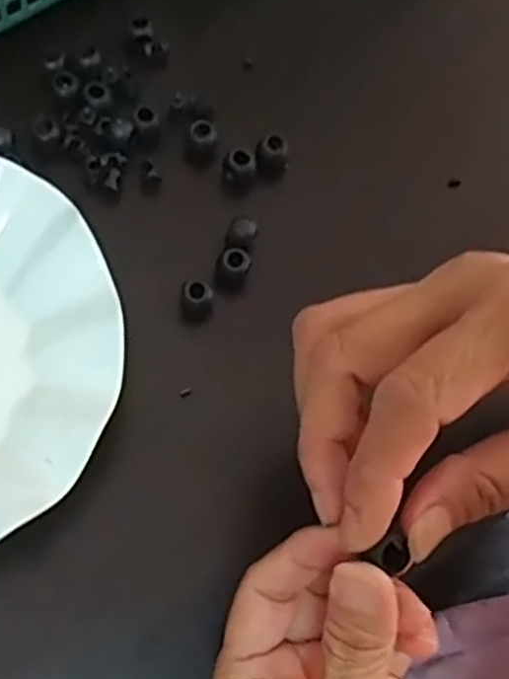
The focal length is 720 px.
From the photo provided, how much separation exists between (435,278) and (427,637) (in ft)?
0.37

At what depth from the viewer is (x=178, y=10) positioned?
1.376ft

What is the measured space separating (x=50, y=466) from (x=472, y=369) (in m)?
0.17

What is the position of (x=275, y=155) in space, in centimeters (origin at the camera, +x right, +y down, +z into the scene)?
(0.7, -8.1, 36.8)

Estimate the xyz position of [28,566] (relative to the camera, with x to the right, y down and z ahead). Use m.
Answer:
(-0.098, 0.098, 0.293)

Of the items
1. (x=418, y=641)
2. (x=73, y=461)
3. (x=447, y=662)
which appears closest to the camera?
(x=418, y=641)

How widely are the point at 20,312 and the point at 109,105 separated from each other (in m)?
0.12

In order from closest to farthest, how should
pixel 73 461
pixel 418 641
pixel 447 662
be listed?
1. pixel 418 641
2. pixel 73 461
3. pixel 447 662

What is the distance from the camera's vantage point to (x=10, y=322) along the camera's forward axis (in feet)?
1.05

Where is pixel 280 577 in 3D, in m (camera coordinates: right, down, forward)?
(0.009, 0.079, 0.232)

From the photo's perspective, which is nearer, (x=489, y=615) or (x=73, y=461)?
(x=73, y=461)

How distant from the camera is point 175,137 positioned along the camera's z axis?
1.248 ft

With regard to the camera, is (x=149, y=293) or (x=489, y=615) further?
(x=489, y=615)

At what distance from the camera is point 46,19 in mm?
392

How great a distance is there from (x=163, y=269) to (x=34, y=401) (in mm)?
87

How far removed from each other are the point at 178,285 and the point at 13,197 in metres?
0.08

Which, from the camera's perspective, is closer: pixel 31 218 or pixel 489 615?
pixel 31 218

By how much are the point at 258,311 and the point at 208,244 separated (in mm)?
40

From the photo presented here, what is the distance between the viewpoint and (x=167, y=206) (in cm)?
36.6

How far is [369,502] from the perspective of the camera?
204mm

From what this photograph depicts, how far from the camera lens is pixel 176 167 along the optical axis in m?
0.38

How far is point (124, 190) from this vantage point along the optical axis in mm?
359

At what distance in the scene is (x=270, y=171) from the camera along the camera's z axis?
0.37 meters
